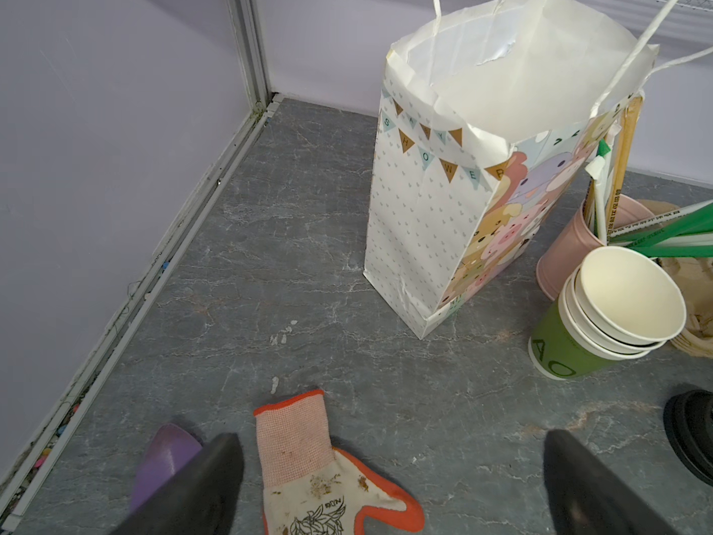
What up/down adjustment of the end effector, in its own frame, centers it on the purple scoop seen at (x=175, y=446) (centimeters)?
19.6 centimeters down
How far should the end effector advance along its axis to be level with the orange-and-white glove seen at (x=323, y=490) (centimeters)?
about 12.1 centimeters
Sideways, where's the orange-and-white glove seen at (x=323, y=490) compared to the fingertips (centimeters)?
5.3 centimeters to the left
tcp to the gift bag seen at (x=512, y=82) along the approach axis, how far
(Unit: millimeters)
about 362 millimeters
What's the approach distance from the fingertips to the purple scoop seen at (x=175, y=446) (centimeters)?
about 14.4 centimeters
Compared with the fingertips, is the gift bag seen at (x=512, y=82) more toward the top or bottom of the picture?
top
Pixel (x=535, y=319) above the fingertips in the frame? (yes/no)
yes
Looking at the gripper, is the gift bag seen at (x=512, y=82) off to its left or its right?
right
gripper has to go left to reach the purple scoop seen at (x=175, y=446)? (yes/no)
yes
